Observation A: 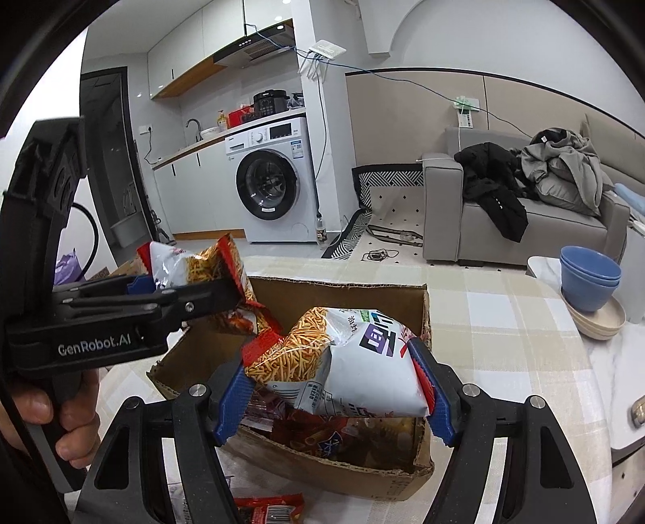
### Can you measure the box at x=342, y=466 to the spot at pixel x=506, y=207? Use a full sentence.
The vector from the box at x=342, y=466 to the spot at pixel x=506, y=207 has a length of 57.0 inches.

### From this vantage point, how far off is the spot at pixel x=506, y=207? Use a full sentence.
By my estimate, the spot at pixel x=506, y=207 is 42.6 inches from the camera.

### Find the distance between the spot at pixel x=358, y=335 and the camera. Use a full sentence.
By my estimate, the spot at pixel x=358, y=335 is 4.1 inches from the camera.

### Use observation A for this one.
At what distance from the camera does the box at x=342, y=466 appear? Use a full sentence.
Measured from the camera, the box at x=342, y=466 is 4.1 inches away.

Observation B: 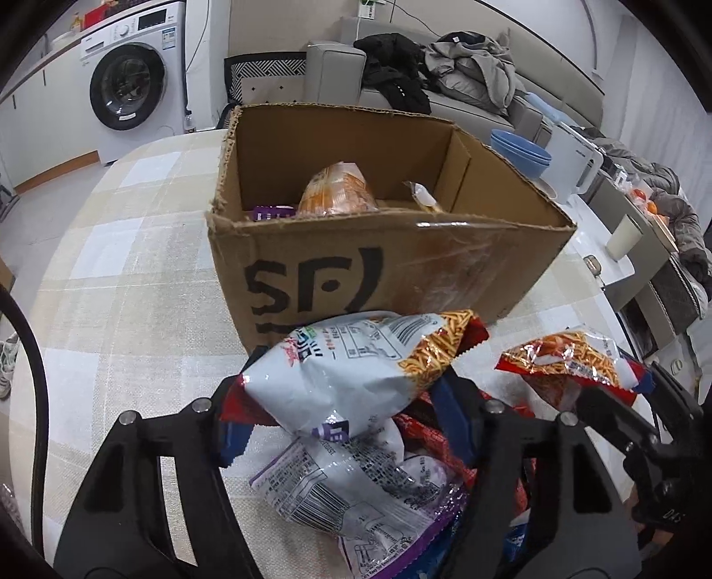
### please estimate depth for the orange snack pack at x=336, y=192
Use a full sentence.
The distance between the camera and the orange snack pack at x=336, y=192 comes out to 8.3 inches.

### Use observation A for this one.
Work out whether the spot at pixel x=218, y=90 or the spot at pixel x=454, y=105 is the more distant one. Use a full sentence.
When the spot at pixel x=218, y=90 and the spot at pixel x=454, y=105 are compared by camera distance, the farther is the spot at pixel x=218, y=90.

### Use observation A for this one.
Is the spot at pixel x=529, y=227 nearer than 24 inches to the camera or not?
No

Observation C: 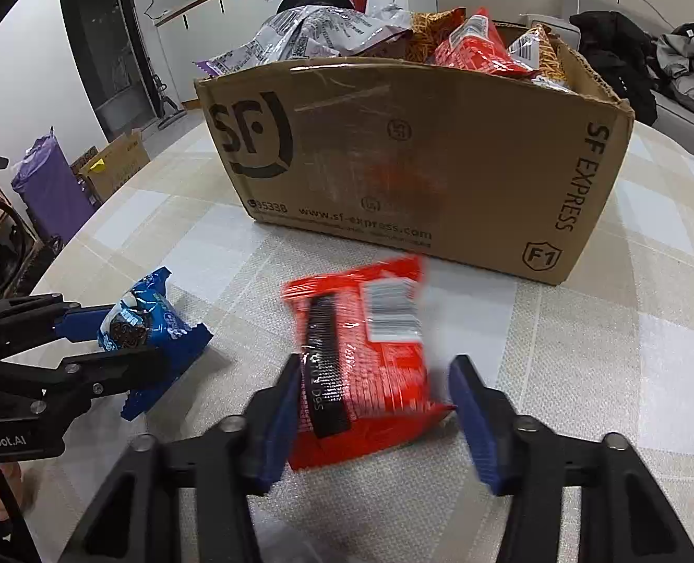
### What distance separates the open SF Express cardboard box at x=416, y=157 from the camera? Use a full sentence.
The camera depth at the open SF Express cardboard box at x=416, y=157 is 4.9 inches.

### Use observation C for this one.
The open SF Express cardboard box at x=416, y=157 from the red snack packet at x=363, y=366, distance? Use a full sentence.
distance from the open SF Express cardboard box at x=416, y=157 to the red snack packet at x=363, y=366 is roughly 3.4 inches

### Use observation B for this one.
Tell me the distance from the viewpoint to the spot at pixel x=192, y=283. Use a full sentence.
The spot at pixel x=192, y=283 has a depth from the camera of 8.9 inches.

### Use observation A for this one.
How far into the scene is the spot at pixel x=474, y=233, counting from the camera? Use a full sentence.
From the lens, the spot at pixel x=474, y=233 is about 50.0 inches away.

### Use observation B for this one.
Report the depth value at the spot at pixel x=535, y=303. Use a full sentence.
The camera is separated from the spot at pixel x=535, y=303 by 9.5 inches.

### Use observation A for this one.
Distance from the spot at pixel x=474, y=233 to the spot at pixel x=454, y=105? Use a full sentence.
The spot at pixel x=474, y=233 lies at a distance from the spot at pixel x=454, y=105 of about 48.6 inches.

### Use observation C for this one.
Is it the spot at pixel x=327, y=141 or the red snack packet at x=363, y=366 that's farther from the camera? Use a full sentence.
Depth comparison of the spot at pixel x=327, y=141 and the red snack packet at x=363, y=366: the farther is the spot at pixel x=327, y=141.

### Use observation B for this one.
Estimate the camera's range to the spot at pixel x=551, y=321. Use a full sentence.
The camera depth at the spot at pixel x=551, y=321 is 9.0 inches.

